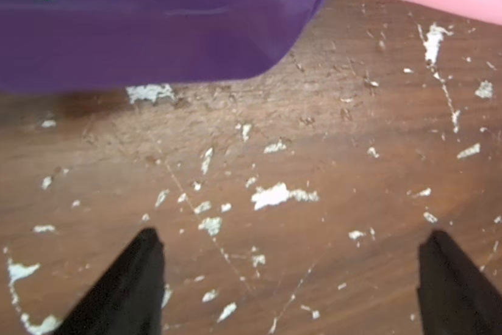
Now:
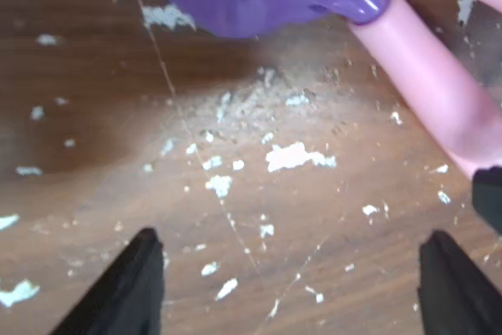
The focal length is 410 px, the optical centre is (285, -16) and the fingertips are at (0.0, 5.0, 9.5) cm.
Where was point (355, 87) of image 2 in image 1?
[329, 131]
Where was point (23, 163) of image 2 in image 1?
[39, 222]
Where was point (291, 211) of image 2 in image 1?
[280, 242]
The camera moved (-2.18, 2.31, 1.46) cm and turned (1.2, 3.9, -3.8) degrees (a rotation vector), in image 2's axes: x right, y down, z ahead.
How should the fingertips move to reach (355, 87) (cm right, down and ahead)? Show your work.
Match in image 1: (329, 131)
Lens distortion: small
Without the rotation = (329, 131) rotated by (-1.2, -3.9, 3.8) degrees = (291, 142)
Parallax in x = 291 - 355 = -64 px
Pixels from centre = 291 - 285 = 6 px
Depth = (focal length × move right - pixels from centre × move ahead) / parallax = (410 × (-2.18) - 6 × 1.46) / (-64) = (-893.8 - 8.76) / (-64) = -902.56 / (-64) = 14.1 cm
Right of the camera ≈ 2.4 cm
Down from the camera ≈ 3.3 cm
Offset = (right, down, depth) - fingertips = (2.4, 3.3, 14.1) - (0.0, 5.0, 9.5) = (2.4, -1.7, 4.6) cm
Between the fingers? no
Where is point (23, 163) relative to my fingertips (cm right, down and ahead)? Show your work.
Match in image 1: (39, 222)
Lens distortion: small, but non-square pixels can throw off triangulation
Depth ≈ 10.5 cm
Right of the camera ≈ -6.7 cm
Down from the camera ≈ 4.3 cm
Offset = (right, down, depth) - fingertips = (-6.7, 4.3, 10.5) - (0.0, 5.0, 9.5) = (-6.7, -0.7, 1.0) cm
Between the fingers? no
